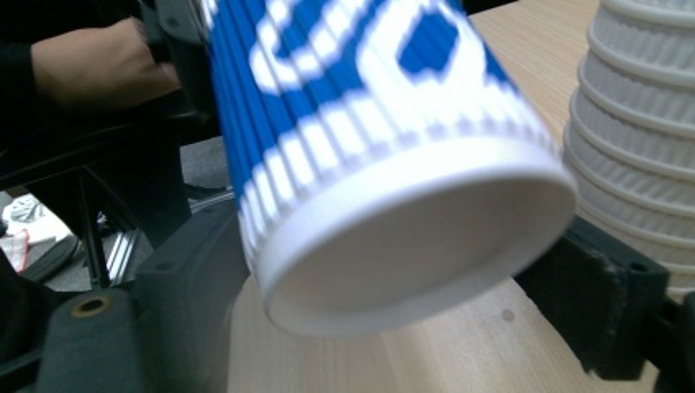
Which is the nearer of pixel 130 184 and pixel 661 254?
pixel 661 254

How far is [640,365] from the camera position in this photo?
0.225 feet

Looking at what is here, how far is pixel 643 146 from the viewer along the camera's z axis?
0.11m

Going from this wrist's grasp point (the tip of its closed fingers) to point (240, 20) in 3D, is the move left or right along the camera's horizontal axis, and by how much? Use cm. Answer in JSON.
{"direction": "left", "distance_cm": 3.3}

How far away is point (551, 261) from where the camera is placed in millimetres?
82

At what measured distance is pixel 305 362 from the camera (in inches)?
7.34

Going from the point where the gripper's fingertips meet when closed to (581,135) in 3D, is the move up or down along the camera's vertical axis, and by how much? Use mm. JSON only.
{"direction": "up", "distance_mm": 30}

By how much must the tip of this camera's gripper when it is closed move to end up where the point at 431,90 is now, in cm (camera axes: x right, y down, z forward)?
(0.5, -2.4, -5.2)

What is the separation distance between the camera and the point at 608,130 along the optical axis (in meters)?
0.12

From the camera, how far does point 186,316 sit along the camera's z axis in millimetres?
65

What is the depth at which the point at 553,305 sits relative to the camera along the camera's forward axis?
3.29 inches

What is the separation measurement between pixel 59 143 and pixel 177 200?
0.407 feet

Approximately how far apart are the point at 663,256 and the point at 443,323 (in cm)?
9.7

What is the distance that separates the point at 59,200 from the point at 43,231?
1.248ft

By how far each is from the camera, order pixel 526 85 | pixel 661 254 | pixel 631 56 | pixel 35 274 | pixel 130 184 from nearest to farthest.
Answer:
pixel 631 56
pixel 661 254
pixel 526 85
pixel 130 184
pixel 35 274

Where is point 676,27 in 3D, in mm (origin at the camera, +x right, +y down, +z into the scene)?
(85, -44, 92)

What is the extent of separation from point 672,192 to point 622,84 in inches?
1.57

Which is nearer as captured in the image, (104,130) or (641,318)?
(641,318)

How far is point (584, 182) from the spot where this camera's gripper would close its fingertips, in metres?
0.09

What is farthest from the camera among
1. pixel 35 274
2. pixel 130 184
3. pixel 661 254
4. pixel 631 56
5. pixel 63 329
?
pixel 35 274

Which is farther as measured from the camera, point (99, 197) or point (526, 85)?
point (99, 197)

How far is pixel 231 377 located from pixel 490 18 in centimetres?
48.8

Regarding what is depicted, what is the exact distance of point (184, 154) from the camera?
1.71 meters

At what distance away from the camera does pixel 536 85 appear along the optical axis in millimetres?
324

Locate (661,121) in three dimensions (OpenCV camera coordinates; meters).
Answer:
(0.093, -0.022, 0.105)

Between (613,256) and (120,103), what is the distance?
0.38 metres

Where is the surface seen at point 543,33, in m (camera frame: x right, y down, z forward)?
(0.219, -0.181, 0.394)
